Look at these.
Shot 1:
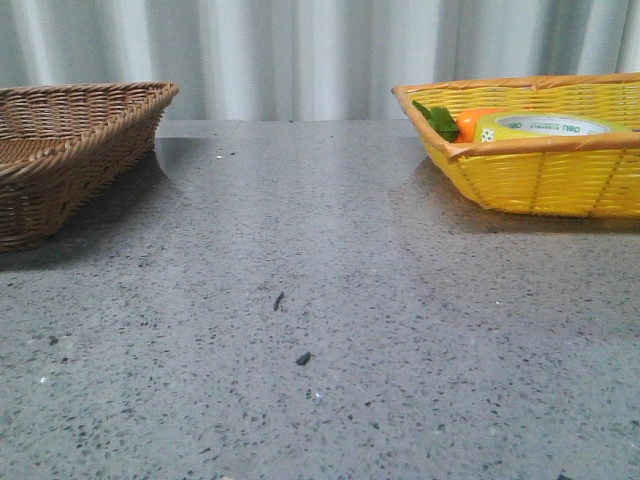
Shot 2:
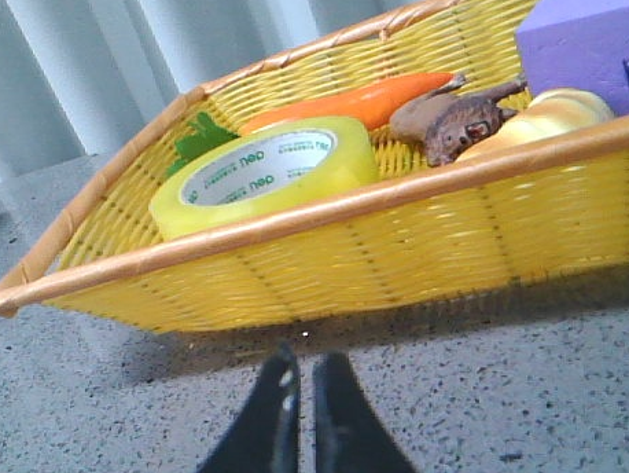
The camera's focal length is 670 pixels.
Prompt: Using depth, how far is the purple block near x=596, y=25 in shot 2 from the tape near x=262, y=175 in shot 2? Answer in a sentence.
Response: I'd say 18.0 cm.

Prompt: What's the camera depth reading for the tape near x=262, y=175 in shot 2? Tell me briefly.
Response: 36.7 cm.

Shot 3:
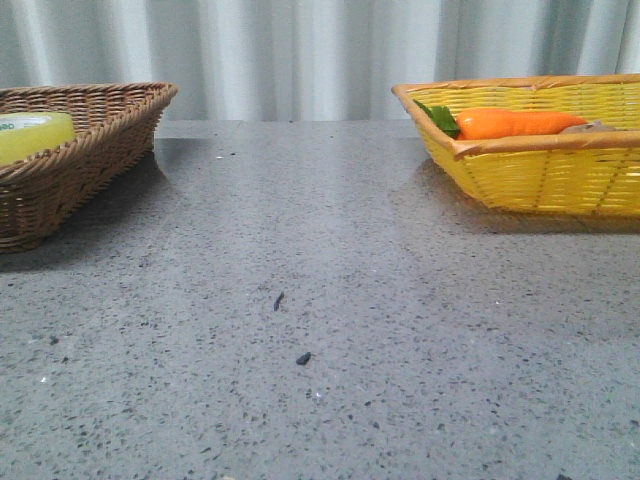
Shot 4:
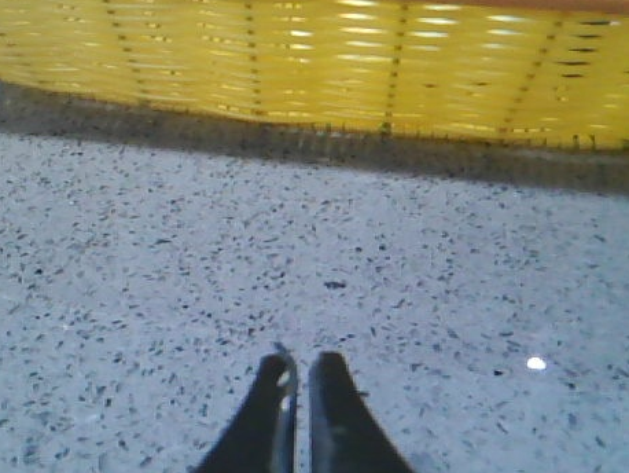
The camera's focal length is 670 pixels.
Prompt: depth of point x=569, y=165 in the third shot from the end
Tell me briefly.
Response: 20.2 cm.

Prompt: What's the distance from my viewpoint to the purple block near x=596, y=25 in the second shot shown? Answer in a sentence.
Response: It's 31.5 cm away.

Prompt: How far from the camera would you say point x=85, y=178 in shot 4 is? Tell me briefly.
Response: Looks like 23.0 cm.

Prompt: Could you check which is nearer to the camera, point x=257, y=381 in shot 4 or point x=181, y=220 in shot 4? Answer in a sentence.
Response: The closer one is point x=257, y=381 in shot 4.

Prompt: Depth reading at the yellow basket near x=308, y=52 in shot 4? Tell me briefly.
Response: Depth: 21.1 cm.

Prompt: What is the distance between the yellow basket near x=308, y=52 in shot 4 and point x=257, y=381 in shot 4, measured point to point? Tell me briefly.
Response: Best guess: 13.5 cm.

